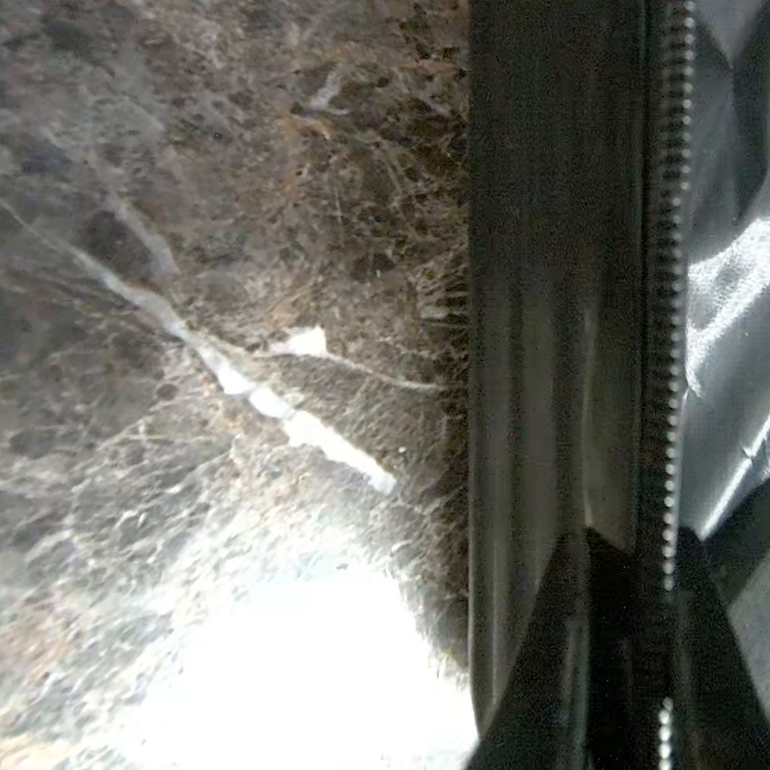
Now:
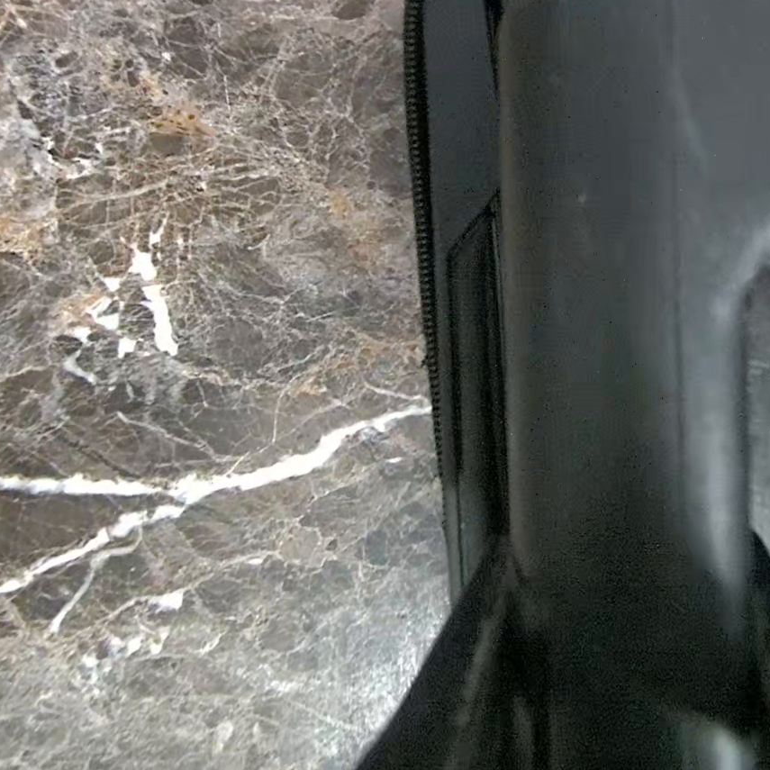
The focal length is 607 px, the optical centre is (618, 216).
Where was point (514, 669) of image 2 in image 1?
moved
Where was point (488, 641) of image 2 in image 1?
on the gripper
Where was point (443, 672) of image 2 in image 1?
on the gripper
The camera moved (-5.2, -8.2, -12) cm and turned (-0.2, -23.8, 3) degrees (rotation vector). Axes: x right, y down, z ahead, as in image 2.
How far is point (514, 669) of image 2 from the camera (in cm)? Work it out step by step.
Match in image 1: it moved, so can't triangulate
Depth ≈ 7.6 cm
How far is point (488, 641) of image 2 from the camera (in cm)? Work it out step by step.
Match in image 1: it moves with the camera, so can't triangulate
Depth ≈ 7.0 cm
